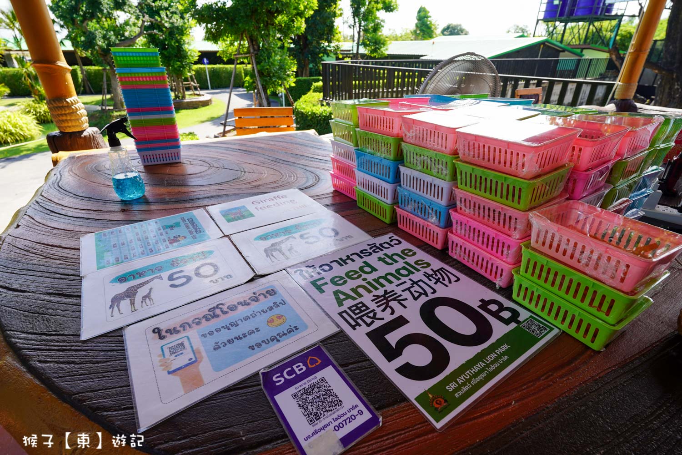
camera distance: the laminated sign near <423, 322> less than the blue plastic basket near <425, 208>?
Yes.
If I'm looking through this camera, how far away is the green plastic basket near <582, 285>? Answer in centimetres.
60.4 centimetres.
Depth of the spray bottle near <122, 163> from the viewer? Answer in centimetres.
It's roughly 114.9 centimetres from the lens.
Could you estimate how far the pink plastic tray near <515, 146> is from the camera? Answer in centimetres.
Depth: 64.9 centimetres.
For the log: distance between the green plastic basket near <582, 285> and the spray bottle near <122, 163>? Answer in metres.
Approximately 1.195 metres.
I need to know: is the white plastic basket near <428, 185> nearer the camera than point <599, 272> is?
No.
